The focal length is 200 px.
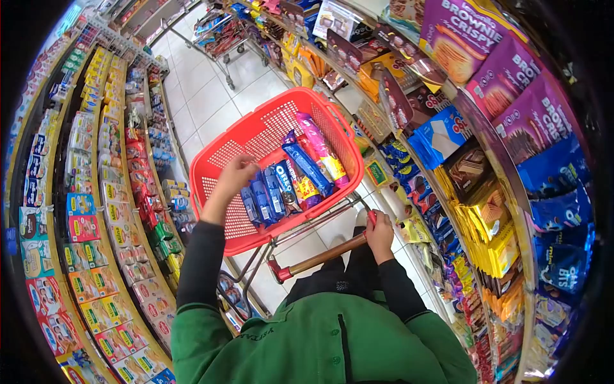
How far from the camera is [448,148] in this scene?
0.317 metres

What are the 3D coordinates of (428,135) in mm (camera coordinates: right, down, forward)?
(244, -119, 328)

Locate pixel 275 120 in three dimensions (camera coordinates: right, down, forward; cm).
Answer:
(-8.4, -19.7, 49.4)

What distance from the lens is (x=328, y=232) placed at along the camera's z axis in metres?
1.100

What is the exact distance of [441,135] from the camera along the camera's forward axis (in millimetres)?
322

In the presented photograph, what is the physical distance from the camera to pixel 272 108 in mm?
449

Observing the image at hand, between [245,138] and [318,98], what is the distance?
0.222 m

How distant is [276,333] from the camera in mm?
212

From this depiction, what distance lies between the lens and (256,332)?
0.231 metres

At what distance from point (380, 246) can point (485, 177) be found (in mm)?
311

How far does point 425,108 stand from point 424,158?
0.124 meters

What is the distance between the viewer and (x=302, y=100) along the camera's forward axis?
456 mm

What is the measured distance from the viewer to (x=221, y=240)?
31.3cm

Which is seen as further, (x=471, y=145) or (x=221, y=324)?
(x=471, y=145)

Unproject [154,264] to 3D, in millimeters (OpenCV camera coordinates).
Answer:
(-697, 321, 655)

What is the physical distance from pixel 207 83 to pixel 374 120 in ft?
4.698

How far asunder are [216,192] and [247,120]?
22.7 centimetres

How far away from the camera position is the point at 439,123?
12.67 inches

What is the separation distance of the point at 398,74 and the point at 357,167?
28.7 centimetres
